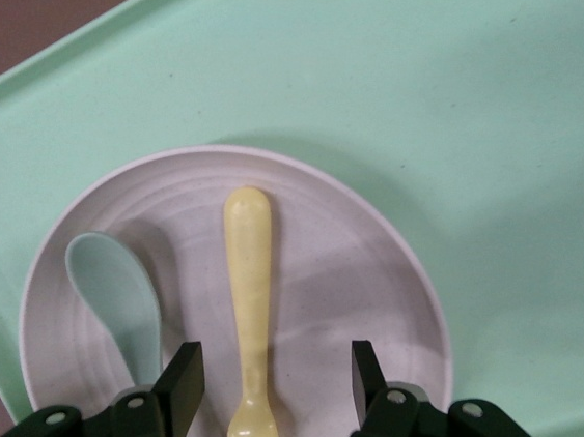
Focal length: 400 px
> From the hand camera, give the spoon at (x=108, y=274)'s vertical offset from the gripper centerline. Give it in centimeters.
2.7 centimeters up
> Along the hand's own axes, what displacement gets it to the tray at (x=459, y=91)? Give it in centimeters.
7.8 centimeters to the right / 11.0 centimeters up / 2.0 centimeters forward
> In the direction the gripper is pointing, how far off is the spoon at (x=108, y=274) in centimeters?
2.7 centimeters
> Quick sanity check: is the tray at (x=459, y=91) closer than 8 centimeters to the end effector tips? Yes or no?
no
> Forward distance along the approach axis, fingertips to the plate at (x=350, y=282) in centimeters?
2.8 centimeters
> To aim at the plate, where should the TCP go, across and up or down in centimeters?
3.3 centimeters to the right / 2.4 centimeters up
